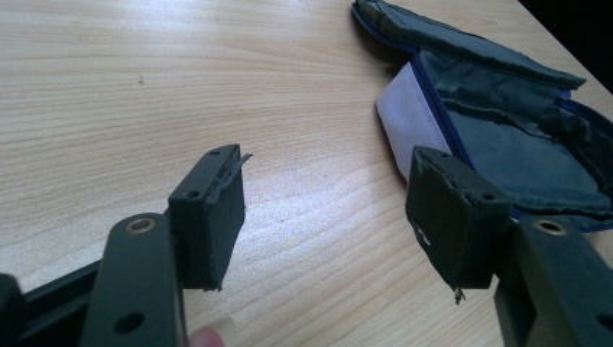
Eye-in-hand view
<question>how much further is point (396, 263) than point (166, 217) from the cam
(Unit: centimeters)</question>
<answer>9.1</answer>
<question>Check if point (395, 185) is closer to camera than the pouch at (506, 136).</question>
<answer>yep</answer>
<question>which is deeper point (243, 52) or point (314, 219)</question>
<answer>point (243, 52)</answer>
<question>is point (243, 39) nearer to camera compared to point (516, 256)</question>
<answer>nope</answer>
